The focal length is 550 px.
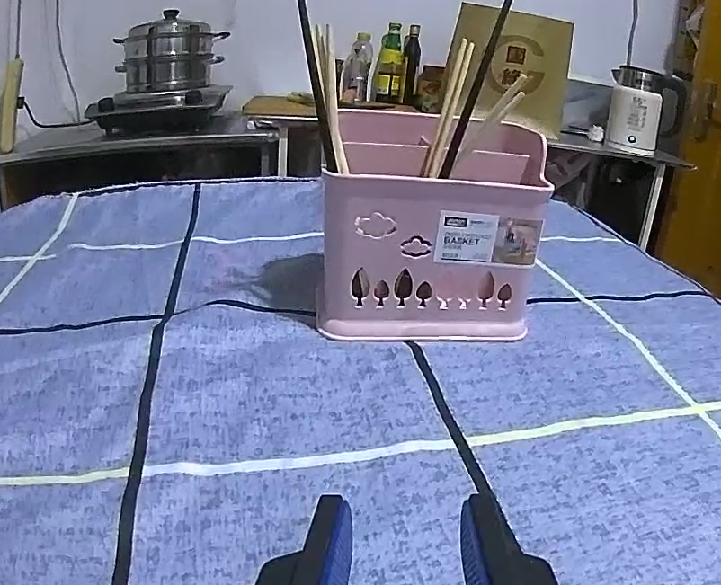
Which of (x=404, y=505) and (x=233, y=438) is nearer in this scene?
(x=404, y=505)

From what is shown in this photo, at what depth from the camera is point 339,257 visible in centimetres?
34.8

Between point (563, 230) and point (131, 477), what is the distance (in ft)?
1.787

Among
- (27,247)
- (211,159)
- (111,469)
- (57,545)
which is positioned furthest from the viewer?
(211,159)

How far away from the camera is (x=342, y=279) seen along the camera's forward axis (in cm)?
35.4

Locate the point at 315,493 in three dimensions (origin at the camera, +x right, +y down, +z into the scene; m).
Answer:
(-0.021, 0.090, 0.237)

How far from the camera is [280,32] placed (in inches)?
61.29

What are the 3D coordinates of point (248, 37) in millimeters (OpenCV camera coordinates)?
(-353, -791, 1553)

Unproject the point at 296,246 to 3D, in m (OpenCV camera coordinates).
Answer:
(-0.059, -0.042, 0.506)

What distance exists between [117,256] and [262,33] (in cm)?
132.4

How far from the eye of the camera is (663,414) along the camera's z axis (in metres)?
0.298

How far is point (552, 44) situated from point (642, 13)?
0.730 m

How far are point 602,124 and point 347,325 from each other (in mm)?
1451

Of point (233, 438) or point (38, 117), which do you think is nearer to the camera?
point (233, 438)

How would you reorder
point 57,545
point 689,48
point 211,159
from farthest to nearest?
point 689,48 → point 211,159 → point 57,545

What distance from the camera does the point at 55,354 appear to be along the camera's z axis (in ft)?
1.040

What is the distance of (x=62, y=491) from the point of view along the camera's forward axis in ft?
0.724

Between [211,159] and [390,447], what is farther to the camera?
[211,159]

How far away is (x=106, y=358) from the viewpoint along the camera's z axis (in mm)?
315

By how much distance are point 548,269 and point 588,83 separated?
1222 millimetres

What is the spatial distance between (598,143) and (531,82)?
0.304 m

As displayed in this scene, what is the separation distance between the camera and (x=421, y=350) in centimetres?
35.0

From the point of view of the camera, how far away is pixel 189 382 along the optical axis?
30.3cm
